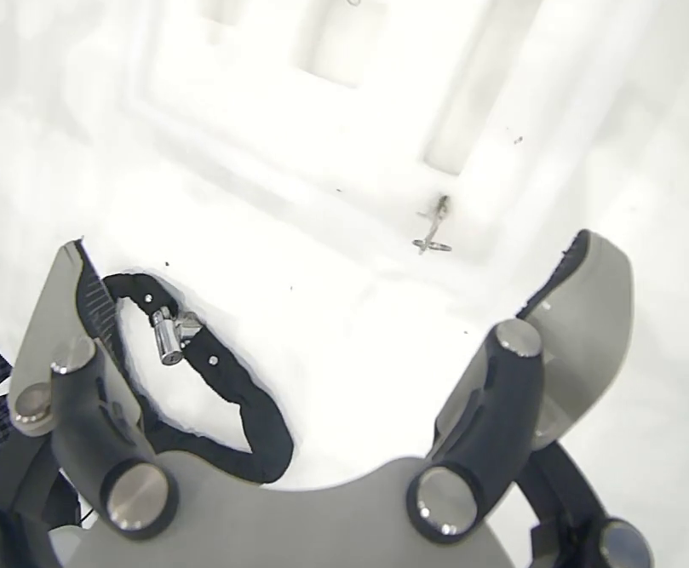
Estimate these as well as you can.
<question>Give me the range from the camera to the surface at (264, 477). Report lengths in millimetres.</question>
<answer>349</answer>
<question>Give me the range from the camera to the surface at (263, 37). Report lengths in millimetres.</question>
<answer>234</answer>
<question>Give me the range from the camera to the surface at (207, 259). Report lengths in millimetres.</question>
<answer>344</answer>
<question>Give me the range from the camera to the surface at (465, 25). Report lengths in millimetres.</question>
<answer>194</answer>
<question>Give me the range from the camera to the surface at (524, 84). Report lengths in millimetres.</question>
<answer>191</answer>
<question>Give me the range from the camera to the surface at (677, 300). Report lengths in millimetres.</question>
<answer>223</answer>
